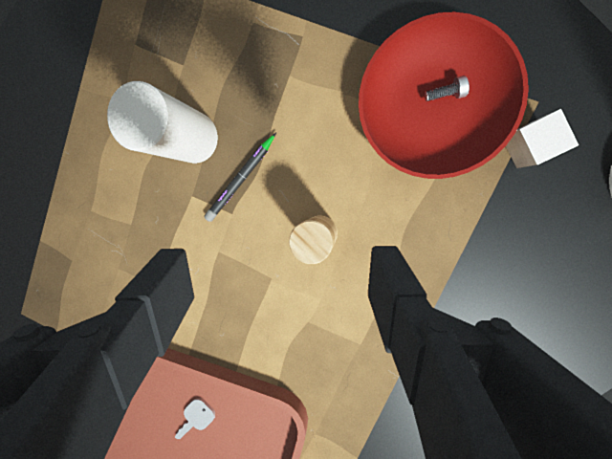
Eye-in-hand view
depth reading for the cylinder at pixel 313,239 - 20.9 cm
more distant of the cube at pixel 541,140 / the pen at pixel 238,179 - the pen
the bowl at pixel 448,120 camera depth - 23.9 cm
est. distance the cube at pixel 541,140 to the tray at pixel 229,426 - 36.4 cm
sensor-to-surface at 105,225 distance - 30.3 cm
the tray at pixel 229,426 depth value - 30.0 cm
